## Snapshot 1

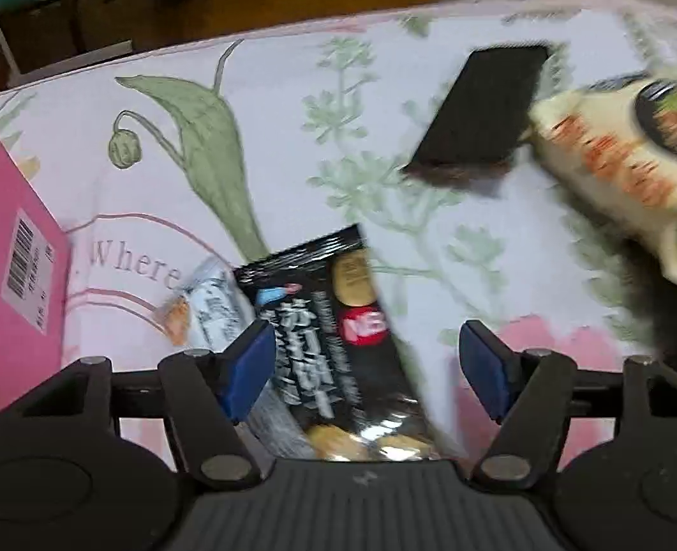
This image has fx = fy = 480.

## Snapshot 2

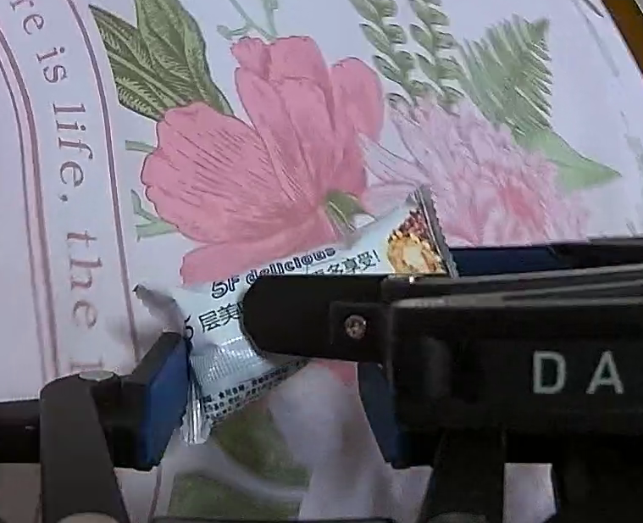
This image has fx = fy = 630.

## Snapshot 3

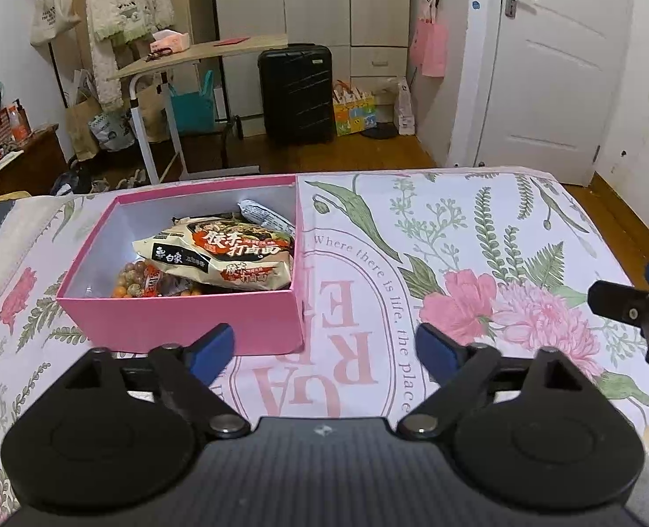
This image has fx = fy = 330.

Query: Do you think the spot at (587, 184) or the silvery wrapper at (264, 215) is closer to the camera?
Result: silvery wrapper at (264, 215)
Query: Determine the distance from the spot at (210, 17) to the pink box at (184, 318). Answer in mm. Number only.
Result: 1758
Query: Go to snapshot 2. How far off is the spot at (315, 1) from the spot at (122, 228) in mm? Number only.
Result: 167
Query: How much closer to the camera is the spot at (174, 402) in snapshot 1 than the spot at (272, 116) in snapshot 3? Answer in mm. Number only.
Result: 1450
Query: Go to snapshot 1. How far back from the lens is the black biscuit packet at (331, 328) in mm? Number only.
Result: 195
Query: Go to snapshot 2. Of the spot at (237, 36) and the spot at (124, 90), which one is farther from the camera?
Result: spot at (237, 36)
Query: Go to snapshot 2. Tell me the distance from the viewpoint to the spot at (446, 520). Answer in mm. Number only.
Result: 67
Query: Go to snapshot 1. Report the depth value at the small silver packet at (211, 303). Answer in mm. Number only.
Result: 193
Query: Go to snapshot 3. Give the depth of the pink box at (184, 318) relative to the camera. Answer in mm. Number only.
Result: 305
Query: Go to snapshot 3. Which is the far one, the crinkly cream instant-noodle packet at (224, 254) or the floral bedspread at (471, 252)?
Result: floral bedspread
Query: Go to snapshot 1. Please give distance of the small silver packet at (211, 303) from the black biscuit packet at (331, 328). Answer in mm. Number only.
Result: 51
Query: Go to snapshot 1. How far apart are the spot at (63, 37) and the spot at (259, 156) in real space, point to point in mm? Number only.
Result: 1235
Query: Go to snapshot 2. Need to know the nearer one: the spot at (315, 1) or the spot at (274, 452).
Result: spot at (274, 452)
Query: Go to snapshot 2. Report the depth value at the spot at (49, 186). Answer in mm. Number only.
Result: 204
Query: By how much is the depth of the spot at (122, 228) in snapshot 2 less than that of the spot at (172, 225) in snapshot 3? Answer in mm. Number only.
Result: 255
